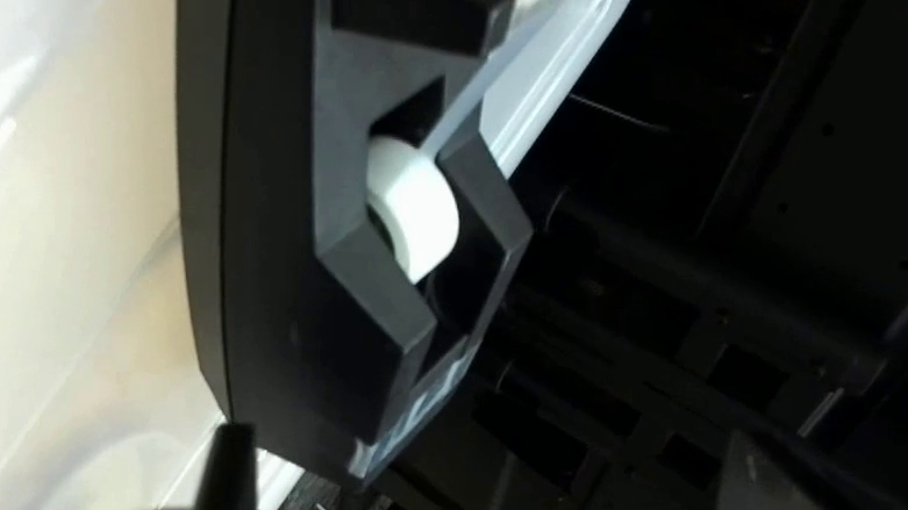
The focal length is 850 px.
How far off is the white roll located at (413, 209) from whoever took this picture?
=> 20 centimetres.
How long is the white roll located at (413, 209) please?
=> 3 centimetres.
